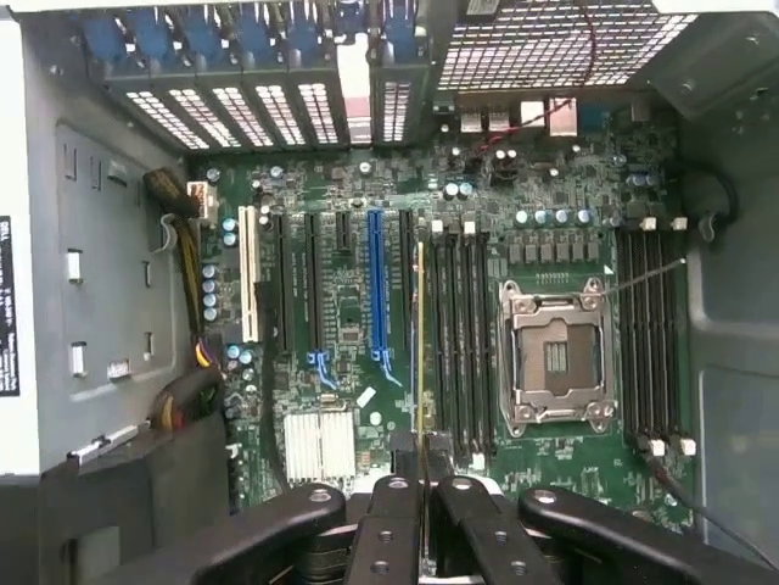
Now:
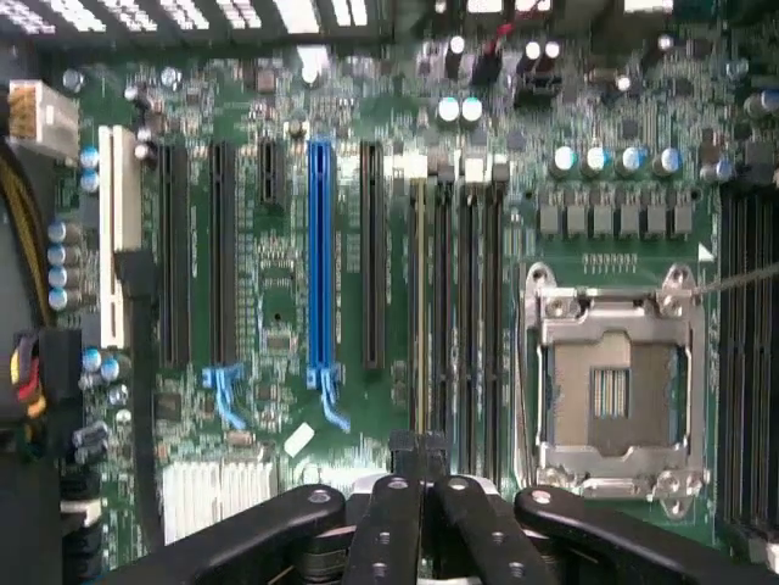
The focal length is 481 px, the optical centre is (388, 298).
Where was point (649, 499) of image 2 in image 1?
[582, 420]
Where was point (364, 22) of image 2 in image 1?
[400, 138]
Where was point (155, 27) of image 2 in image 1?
[271, 143]
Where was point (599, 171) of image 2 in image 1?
[543, 223]
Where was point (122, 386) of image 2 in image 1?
[249, 369]
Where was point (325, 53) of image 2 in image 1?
[373, 154]
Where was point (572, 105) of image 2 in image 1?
[525, 183]
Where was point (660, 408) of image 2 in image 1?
[586, 365]
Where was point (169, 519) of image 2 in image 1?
[288, 451]
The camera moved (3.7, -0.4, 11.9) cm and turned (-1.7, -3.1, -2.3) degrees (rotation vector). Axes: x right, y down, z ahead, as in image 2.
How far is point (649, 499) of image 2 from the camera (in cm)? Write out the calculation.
Match in image 1: (582, 420)
Lens distortion: small
With the camera's turn undone = (582, 420) rotated by (1.7, 3.1, 2.3) degrees = (606, 416)
Disparity in y = 416 − 499 = -83 px
Pixels from centre = 416 − 298 = 118 px
Depth = (focal length × move down − pixels from centre × move ahead) ÷ disparity = (481 × (-0.4) − 118 × 11.9) ÷ (-83) = (-192.4 − 1404.2) ÷ (-83) = -1596.6 ÷ (-83) = 19.2 cm
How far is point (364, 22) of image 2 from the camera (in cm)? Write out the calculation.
Match in image 1: (400, 138)
Lens distortion: small
With the camera's turn undone = (400, 138) rotated by (1.7, 3.1, 2.3) degrees = (433, 123)
Disparity in y = 123 − 22 = 101 px
Pixels from centre = 123 − 298 = -175 px
Depth = (focal length × move down − pixels from centre × move ahead) ÷ disparity = (481 × (-0.4) − (-175) × 11.9) ÷ 101 = (-192.4 − (-2082.5)) ÷ 101 = 1890.1 ÷ 101 = 18.7 cm
